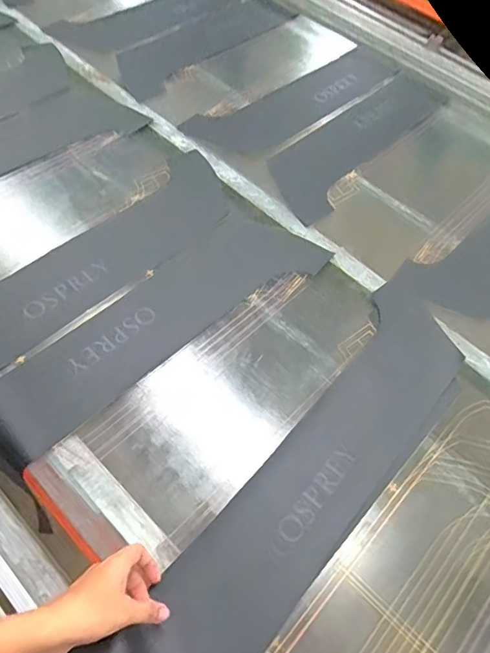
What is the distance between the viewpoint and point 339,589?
596mm

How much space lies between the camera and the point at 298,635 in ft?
1.862

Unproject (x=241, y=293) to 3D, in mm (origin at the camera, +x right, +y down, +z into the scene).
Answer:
(-6, -52, 803)

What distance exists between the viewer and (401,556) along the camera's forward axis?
2.031 ft

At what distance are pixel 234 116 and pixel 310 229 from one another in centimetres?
34.4

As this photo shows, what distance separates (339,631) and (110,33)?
3.964 feet

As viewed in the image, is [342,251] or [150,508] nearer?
[150,508]

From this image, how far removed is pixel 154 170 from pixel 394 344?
1.764 ft

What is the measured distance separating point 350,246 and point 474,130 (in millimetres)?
464

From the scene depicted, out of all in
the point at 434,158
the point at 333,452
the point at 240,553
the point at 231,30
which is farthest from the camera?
the point at 231,30

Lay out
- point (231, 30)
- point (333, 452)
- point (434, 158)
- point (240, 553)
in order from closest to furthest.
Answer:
point (240, 553), point (333, 452), point (434, 158), point (231, 30)

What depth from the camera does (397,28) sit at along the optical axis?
4.007ft

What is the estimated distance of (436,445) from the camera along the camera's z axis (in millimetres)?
700

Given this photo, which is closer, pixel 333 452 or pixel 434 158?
pixel 333 452

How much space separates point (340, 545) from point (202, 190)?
2.032 feet

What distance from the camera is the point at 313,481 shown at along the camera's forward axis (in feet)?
2.168

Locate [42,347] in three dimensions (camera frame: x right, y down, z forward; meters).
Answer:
(-0.296, 0.031, 0.733)

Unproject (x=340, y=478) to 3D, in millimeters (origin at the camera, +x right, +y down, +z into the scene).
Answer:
(128, 203, 665)

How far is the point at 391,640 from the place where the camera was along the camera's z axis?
0.572 m

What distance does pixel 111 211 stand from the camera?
0.879 meters

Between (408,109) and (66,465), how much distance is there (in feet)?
3.200

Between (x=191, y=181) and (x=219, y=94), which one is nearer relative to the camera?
(x=191, y=181)

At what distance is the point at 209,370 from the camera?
737mm
